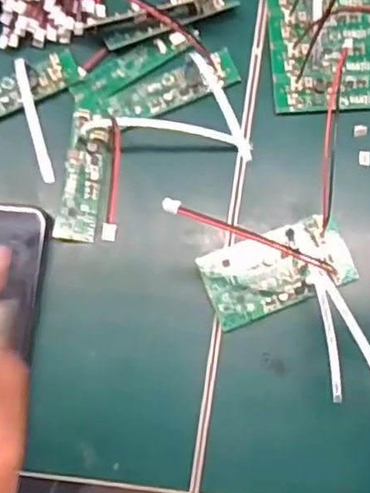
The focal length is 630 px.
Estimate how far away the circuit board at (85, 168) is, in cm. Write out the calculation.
Endpoints: (97, 112), (75, 242)
Actual size ≈ 7.6 cm
Size in the image = √((97 - 75)² + (242 - 112)²) = 132 px
Depth = focal length · actual size / size in the image = 630 · 7.6 / 132 = 36.3 cm
